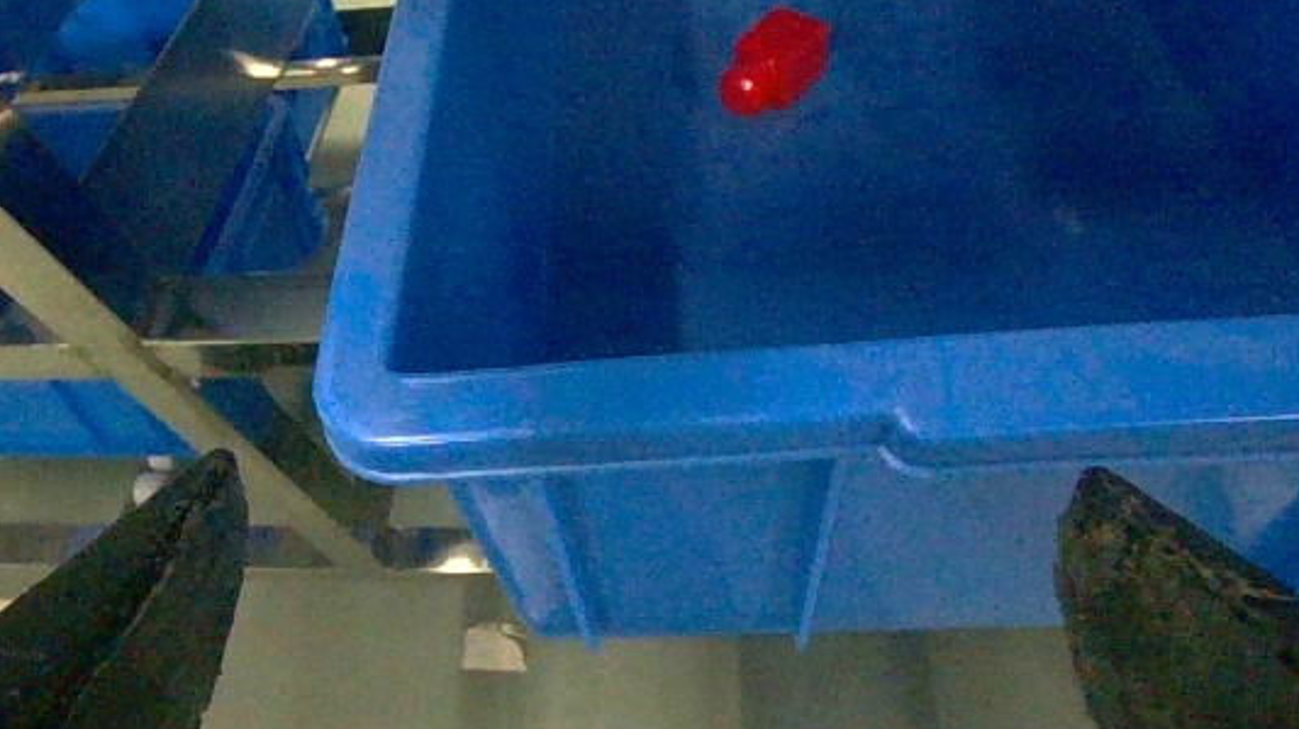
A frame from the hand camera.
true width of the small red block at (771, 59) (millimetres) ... 44
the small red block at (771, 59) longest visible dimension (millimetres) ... 66
